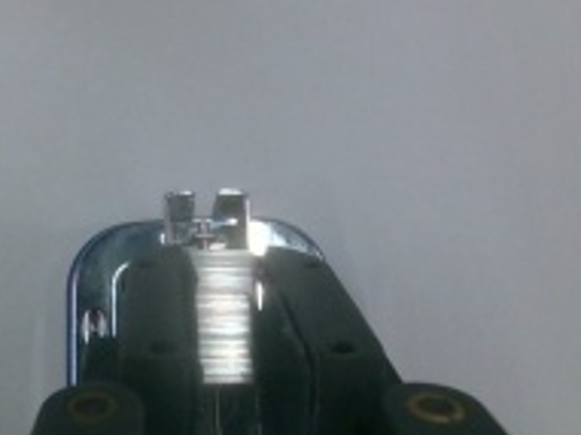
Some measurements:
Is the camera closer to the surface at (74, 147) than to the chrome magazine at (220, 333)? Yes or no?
No

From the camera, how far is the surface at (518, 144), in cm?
17.8 cm

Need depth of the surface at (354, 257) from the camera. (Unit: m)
0.160 m

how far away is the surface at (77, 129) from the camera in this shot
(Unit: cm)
16.0 cm

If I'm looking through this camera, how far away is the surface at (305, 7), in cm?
18.3 cm

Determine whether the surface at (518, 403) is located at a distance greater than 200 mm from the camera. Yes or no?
No

